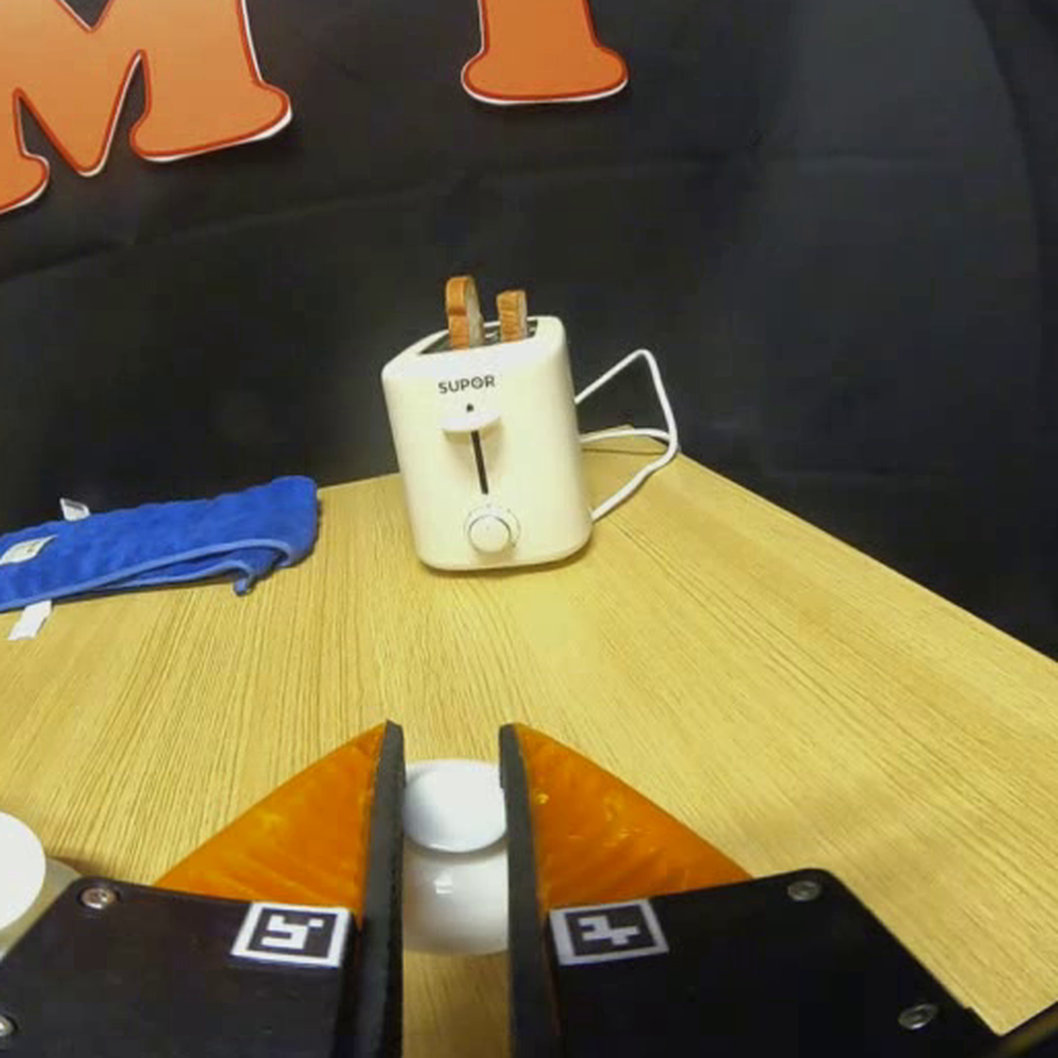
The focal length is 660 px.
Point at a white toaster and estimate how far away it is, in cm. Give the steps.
Pixel: (486, 439)
Edges: (398, 462), (577, 434)
Span in the image = sqrt((577 - 398)**2 + (462 - 434)**2) = 181 px
Real span ~ 11.8 cm
Distance = focal length * real span / span in the image = 660 * 11.8 / 181 = 43.0 cm
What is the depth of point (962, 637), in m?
0.236
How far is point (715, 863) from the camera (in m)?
0.079
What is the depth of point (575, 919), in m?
0.065
